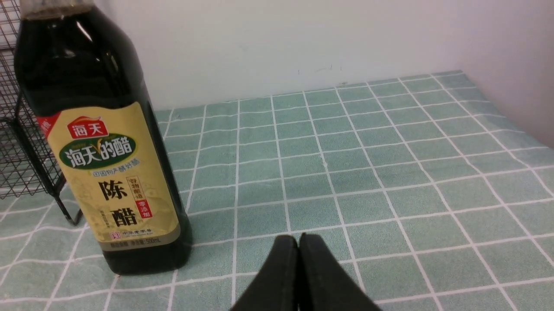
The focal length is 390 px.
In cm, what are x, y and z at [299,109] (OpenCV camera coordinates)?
(1.8, -6.9, 50.5)

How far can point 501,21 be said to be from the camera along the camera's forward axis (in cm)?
50.8

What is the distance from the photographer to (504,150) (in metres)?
0.382

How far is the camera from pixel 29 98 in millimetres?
204

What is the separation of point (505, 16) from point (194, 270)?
487mm

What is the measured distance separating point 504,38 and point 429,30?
0.338 feet

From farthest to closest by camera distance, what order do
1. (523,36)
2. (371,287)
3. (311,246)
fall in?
(523,36) → (371,287) → (311,246)

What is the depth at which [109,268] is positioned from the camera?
0.316 meters

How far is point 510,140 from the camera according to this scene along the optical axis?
39.5cm

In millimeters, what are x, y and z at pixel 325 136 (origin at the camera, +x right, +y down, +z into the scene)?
(45, -29, 443)

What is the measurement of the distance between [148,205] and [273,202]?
12.7 centimetres

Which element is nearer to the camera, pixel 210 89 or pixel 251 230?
pixel 251 230

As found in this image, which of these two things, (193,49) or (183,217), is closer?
(183,217)

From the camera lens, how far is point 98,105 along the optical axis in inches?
8.37

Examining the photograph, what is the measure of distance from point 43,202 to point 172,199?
20.8 centimetres

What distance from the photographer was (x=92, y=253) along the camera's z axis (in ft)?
1.090

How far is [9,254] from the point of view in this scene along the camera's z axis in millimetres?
344

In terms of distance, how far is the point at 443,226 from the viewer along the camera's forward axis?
1.024 feet

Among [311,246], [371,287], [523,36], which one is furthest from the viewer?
[523,36]

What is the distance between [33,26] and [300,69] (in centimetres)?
38.2

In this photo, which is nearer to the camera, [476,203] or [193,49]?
[476,203]

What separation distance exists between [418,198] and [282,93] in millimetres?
281

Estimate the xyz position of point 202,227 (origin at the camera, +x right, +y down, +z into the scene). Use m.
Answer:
(-0.073, 0.057, 0.344)
